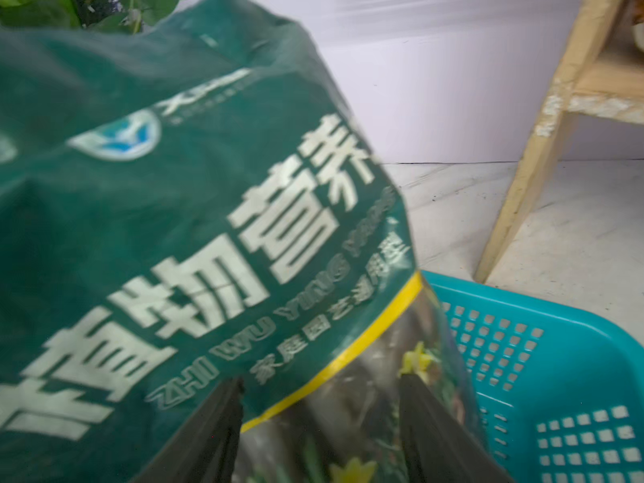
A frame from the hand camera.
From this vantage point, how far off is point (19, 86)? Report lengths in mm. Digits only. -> 63
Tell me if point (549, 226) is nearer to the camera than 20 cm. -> no
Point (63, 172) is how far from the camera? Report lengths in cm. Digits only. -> 6.2
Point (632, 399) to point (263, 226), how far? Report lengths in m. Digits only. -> 0.242
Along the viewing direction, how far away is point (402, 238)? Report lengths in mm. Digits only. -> 127
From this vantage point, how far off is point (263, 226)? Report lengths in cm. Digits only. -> 8.8
